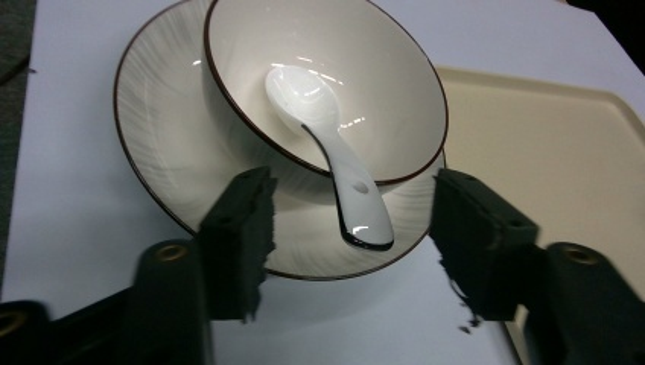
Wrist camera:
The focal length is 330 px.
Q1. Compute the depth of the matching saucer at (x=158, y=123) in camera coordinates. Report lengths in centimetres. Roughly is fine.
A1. 16 cm.

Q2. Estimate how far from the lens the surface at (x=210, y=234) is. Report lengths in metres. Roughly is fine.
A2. 0.07 m from the camera.

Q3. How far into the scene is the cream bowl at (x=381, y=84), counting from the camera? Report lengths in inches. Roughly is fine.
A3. 7 in, roughly.

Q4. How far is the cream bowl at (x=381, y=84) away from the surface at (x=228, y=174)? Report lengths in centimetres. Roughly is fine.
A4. They're about 10 cm apart.

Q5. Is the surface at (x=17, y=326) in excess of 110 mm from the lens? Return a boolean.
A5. false

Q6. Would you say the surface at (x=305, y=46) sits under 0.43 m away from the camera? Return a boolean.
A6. true

